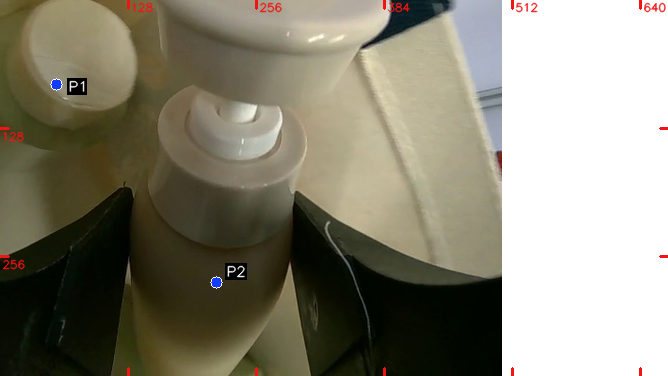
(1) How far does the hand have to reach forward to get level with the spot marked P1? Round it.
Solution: The spot marked P1: 3 centimetres.
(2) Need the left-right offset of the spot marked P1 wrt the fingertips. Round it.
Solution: Estimate: 6 centimetres to the left.
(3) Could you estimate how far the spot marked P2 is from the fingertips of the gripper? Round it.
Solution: 4 centimetres from the fingertips.
